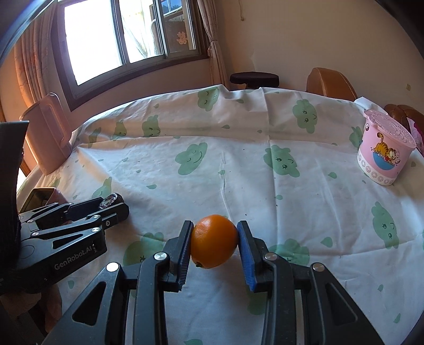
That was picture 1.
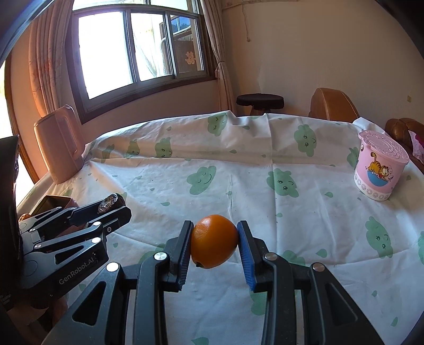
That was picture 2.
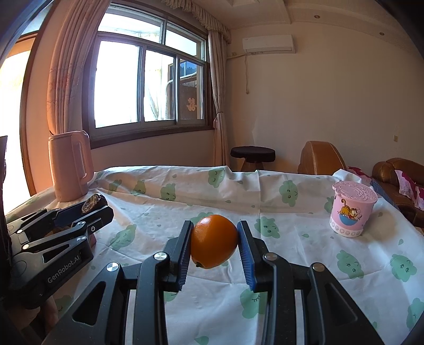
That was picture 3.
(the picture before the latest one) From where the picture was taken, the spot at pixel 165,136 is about 33.6 cm away.
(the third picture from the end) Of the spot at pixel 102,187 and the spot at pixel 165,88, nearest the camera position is the spot at pixel 102,187.
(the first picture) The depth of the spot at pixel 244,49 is 168.3 cm.
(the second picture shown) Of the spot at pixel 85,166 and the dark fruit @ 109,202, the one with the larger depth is the spot at pixel 85,166.
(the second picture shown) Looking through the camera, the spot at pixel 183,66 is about 159.4 cm away.
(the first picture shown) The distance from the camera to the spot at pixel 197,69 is 166.3 cm.
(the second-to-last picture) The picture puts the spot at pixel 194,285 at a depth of 12.8 cm.
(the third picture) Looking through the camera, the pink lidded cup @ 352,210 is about 20.3 cm away.
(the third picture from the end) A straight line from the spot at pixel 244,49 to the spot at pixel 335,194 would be 245.0 cm long.
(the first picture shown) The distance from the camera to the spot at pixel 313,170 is 18.3 cm.
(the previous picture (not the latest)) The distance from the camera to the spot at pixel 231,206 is 20.2 cm.
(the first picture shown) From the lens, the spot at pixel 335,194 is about 15.1 cm away.
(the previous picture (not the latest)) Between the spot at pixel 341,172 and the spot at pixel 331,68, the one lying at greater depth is the spot at pixel 331,68.
